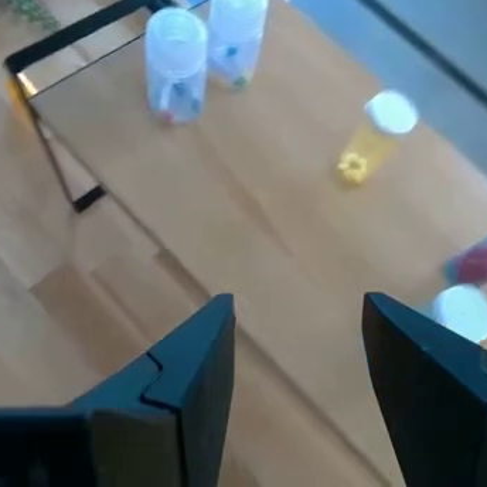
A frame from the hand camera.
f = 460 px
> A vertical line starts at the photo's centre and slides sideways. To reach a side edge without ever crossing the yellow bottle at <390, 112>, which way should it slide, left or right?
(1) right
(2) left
(2) left
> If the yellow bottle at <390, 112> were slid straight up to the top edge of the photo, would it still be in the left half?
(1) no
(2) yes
(1) no
